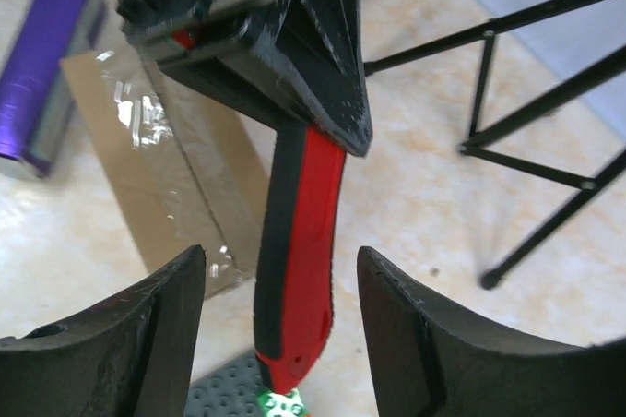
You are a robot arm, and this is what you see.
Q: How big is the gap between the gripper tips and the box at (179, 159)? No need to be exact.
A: 13 cm.
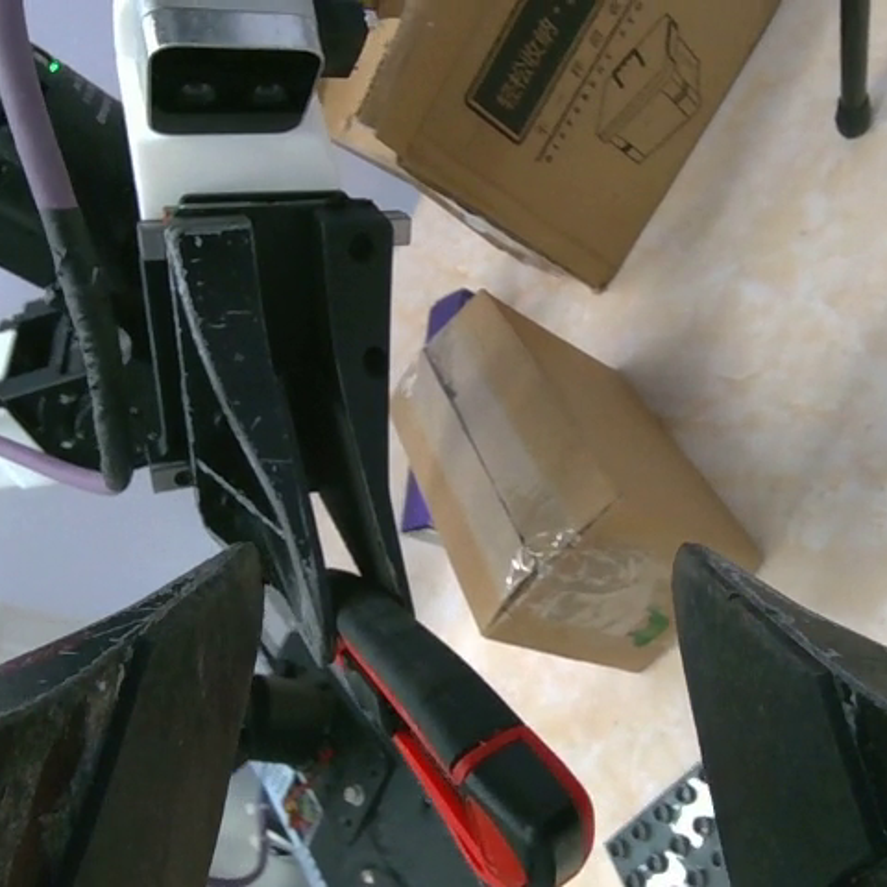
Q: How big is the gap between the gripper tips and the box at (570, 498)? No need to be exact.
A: 19 cm.
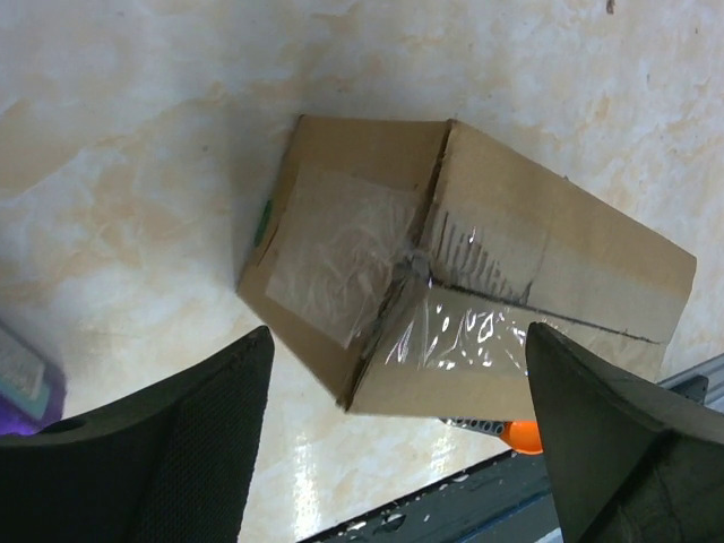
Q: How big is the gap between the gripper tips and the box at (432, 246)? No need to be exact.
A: 3 cm.
